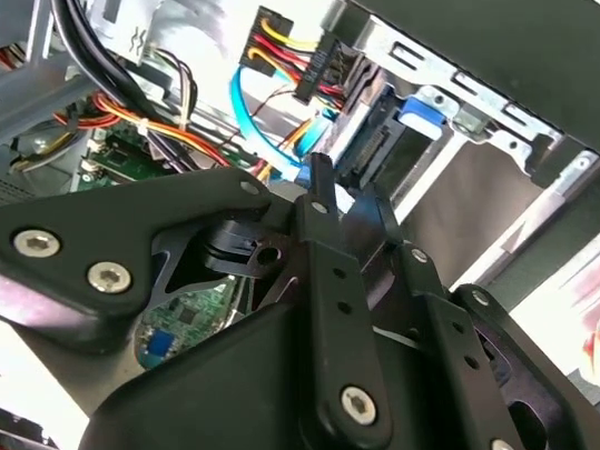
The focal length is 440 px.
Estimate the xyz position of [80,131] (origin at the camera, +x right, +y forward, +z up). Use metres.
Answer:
(-0.167, 0.336, 0.071)

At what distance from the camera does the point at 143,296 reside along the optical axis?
0.232ft

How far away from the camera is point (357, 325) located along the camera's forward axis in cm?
8.0

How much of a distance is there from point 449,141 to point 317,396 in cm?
14.1

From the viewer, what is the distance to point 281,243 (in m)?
0.114

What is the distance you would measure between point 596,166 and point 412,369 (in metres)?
0.126

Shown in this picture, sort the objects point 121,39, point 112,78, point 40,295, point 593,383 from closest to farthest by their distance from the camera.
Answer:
point 40,295
point 112,78
point 121,39
point 593,383

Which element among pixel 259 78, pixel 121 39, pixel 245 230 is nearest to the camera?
pixel 245 230

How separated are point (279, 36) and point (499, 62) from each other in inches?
3.07

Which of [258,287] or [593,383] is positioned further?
[593,383]

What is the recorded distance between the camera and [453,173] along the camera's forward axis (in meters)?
0.309

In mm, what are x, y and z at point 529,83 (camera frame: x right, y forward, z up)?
(76, 142, 47)

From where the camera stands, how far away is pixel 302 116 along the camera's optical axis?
33.8 centimetres

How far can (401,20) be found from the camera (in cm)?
13.7

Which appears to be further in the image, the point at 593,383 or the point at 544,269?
the point at 593,383

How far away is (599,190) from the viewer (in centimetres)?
16.0

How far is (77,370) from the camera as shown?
0.067 meters

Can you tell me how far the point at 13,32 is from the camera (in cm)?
27.2

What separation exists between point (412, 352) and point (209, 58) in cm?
28.8

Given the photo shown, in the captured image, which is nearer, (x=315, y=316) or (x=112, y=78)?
(x=315, y=316)

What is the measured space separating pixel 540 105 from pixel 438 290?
8.1cm

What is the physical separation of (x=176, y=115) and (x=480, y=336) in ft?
0.962

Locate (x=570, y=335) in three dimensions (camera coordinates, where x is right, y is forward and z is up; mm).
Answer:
(269, 429, -110)
